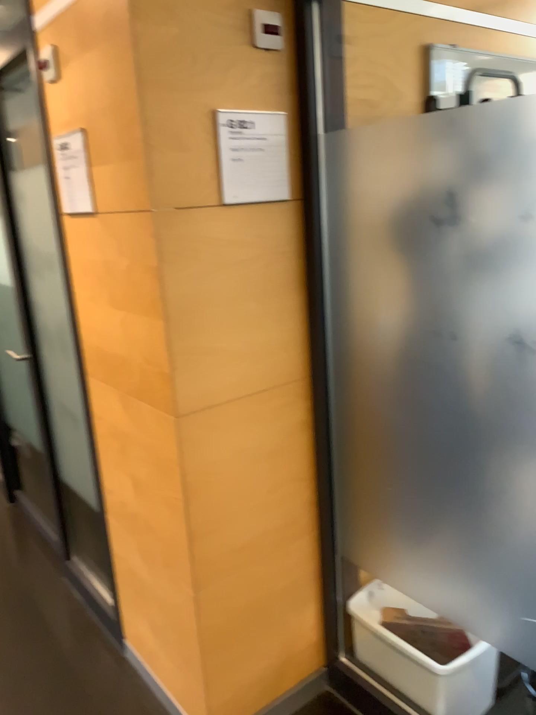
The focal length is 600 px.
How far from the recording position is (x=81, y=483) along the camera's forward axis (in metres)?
2.20

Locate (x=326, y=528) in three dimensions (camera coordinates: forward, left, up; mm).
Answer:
(1874, -187, -558)

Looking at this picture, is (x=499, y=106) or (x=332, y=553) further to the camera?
(x=332, y=553)

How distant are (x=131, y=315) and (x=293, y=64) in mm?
780

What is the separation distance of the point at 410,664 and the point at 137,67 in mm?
1721

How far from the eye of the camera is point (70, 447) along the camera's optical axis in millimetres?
2209

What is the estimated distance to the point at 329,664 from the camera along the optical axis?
2.01m

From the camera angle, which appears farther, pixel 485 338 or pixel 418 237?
pixel 418 237

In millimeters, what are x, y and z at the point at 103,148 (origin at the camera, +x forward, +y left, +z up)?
(1445, 395, 486)

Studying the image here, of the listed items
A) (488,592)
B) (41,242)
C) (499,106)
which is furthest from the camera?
(41,242)

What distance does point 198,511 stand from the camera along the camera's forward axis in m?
1.57

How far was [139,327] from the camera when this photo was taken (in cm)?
163

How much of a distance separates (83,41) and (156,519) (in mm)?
1280

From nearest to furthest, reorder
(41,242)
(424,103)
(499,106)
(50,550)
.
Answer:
(499,106)
(424,103)
(41,242)
(50,550)

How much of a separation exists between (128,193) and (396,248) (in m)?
0.68

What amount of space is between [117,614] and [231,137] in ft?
6.18

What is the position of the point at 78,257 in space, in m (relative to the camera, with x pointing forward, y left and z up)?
(1.67, 0.52, 0.26)

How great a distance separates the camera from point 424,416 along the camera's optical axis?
1.48m

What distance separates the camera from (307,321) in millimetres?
1674

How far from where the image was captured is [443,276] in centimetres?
133

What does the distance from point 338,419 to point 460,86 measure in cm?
111

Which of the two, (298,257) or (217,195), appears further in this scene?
(298,257)

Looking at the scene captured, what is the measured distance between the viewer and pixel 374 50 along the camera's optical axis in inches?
67.4
